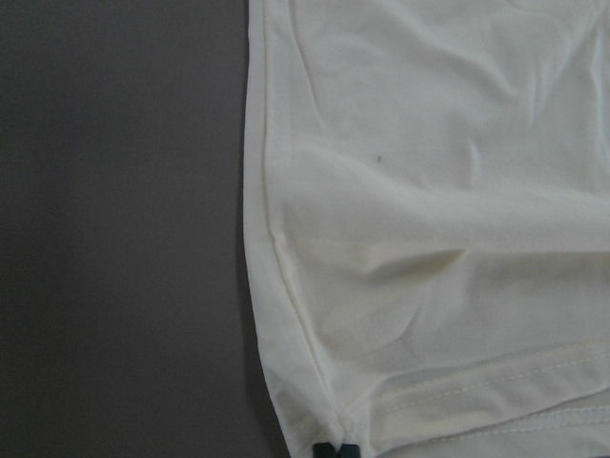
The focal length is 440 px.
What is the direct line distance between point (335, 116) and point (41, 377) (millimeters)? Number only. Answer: 154
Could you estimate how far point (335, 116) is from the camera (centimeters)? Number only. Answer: 18.9
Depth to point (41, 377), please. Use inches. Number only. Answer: 6.5
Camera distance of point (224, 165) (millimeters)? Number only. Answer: 182
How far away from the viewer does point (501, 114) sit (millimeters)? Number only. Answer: 195
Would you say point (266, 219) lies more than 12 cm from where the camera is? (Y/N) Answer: Y.
